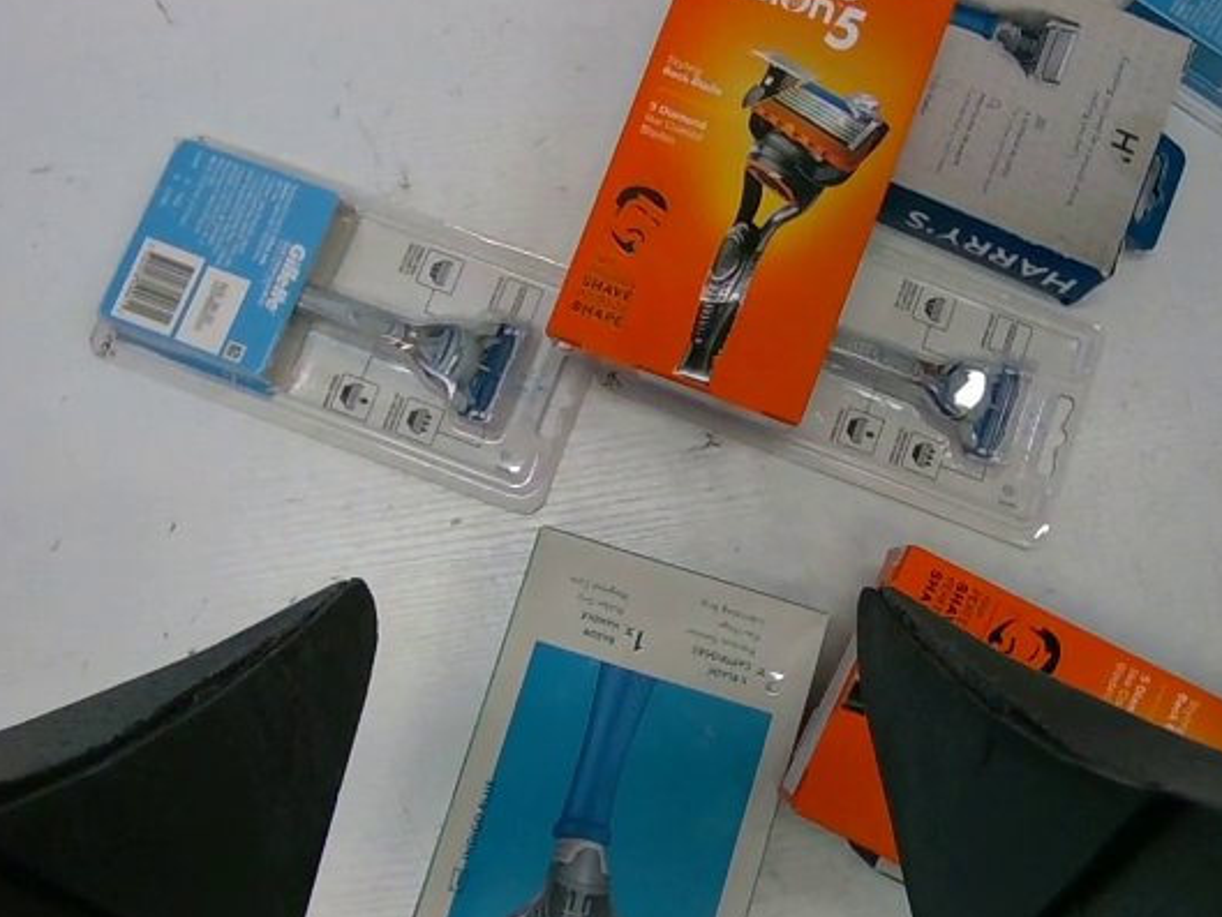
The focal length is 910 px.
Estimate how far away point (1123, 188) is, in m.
0.36
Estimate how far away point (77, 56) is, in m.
0.38
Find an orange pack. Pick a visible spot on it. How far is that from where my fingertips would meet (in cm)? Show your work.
Where the fingertips would meet: at (618, 600), depth ≈ 14.9 cm
Orange pack: at (712, 271), depth ≈ 33.1 cm
Ahead = object depth - fingertip depth = 33.1 - 14.9 = 18.2 cm
Right of the fingertips ≈ 2.8 cm
Down from the fingertips ≈ -9.9 cm
Total distance = sqrt(ahead^2 + right^2 + down^2) = sqrt(18.2^2 + 2.8^2 + (-9.9)^2) = 20.9 cm
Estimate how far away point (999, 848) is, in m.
0.09
